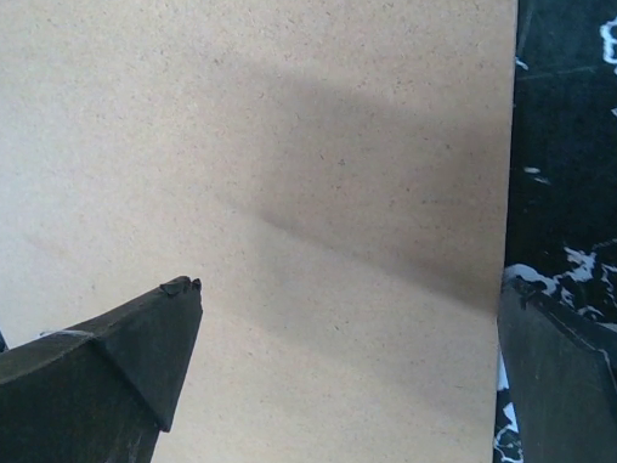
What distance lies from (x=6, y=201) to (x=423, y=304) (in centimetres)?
22.4

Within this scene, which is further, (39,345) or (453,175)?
(453,175)

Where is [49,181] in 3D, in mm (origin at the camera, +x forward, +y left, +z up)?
(249, 115, 22)

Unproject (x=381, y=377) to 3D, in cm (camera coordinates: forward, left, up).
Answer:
(19.0, -2.7, -5.3)

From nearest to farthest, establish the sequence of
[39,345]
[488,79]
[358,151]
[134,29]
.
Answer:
[39,345], [488,79], [358,151], [134,29]

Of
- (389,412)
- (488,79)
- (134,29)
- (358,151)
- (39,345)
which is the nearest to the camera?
(39,345)

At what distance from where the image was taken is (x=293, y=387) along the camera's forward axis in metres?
0.22

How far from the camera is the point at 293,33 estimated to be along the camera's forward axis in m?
0.14

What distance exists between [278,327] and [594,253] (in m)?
0.12

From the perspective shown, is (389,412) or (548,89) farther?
(389,412)

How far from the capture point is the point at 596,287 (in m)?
0.13

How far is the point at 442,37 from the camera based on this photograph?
0.12 m

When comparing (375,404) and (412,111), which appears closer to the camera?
(412,111)

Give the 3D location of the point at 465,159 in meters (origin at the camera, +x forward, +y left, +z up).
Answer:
(0.134, -0.041, 0.019)

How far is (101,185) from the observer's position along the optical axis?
0.750 ft

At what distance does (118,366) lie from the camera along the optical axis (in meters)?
0.10

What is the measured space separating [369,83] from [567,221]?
0.06 m

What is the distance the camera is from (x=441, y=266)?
0.504 ft

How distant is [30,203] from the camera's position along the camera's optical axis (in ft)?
0.88

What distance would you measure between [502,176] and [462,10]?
42mm

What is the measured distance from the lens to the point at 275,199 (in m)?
0.18

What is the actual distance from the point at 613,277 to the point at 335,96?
0.09 m

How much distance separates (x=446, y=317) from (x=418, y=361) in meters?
0.02
